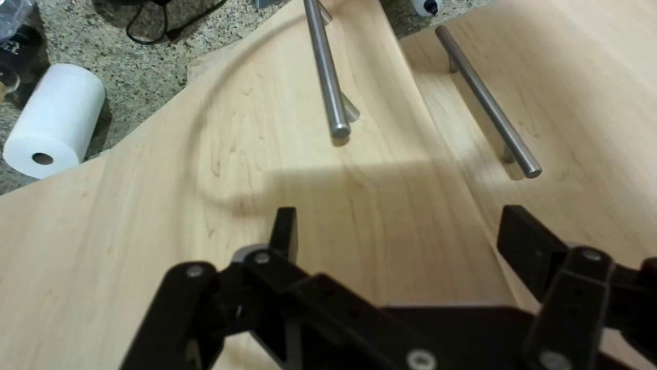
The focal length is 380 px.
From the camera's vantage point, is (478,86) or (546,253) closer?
(546,253)

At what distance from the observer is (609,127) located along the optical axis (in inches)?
11.99

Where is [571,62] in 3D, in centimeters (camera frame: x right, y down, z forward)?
(22.3, -11.5, 35.1)

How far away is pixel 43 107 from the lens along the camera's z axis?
2.960 ft

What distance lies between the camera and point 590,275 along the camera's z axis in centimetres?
10.7

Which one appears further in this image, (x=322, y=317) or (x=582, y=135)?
(x=582, y=135)

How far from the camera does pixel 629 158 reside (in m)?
0.286

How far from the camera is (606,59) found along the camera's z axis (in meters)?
0.340

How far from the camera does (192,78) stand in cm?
102.1

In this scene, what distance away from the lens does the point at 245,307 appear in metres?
0.113

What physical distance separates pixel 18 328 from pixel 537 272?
0.483 metres

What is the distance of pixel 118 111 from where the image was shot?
1149mm

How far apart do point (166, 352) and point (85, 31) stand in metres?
1.136

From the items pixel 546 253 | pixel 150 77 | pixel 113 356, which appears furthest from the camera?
pixel 150 77

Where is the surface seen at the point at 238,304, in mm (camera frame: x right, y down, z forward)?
(-28, 35, 112)

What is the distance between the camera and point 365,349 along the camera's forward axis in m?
0.073

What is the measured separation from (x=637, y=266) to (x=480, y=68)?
8.84 inches

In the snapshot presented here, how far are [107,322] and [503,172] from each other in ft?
1.253

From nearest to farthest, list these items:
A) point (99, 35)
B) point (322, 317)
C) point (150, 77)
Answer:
point (322, 317) → point (99, 35) → point (150, 77)

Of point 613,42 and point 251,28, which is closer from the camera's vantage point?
point 613,42

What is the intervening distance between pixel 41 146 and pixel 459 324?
1.047m

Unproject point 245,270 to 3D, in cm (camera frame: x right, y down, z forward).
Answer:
(-2.5, 2.5, 11.0)

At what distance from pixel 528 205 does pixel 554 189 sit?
0.95 inches
